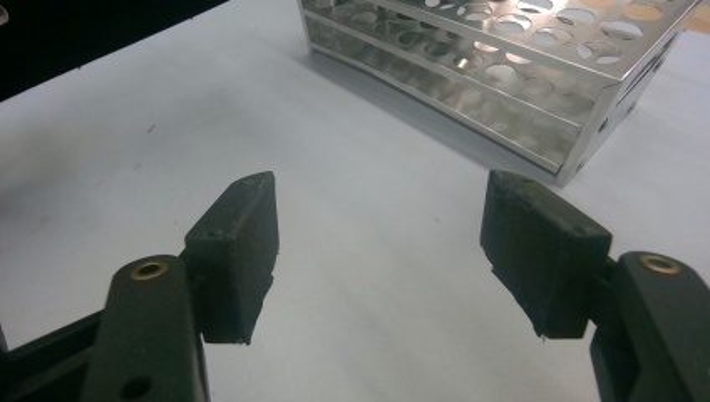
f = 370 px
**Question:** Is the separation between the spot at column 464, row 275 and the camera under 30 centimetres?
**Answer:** yes

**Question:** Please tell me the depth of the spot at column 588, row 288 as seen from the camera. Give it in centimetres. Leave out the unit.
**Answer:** 7.4

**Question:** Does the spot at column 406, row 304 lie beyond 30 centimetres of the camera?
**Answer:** no

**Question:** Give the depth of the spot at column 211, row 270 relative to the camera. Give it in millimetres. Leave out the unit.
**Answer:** 71

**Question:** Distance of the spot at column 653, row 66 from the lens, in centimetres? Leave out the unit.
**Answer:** 21.0

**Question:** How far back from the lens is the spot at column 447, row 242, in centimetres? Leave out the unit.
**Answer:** 20.1

